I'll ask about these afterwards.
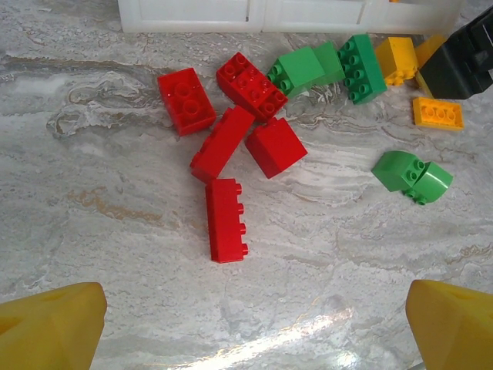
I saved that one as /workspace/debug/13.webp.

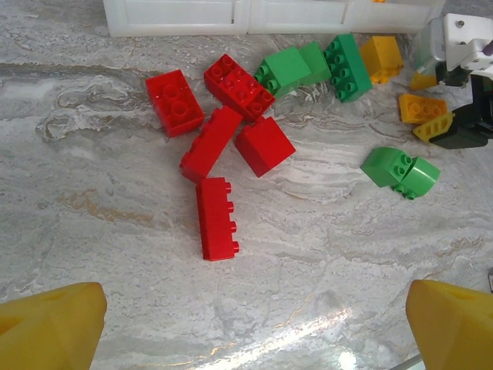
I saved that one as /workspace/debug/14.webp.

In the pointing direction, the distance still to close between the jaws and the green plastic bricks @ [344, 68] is 26.6 cm.
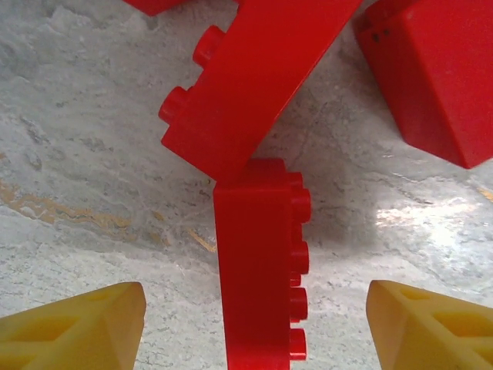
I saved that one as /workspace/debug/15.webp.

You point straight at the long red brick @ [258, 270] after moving 0.1 cm right and 1.7 cm up.
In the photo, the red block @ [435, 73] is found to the right of the gripper.
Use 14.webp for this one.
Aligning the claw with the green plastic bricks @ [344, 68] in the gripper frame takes 9.3 cm right and 4.7 cm up.
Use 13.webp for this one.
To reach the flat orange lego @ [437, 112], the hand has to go right.
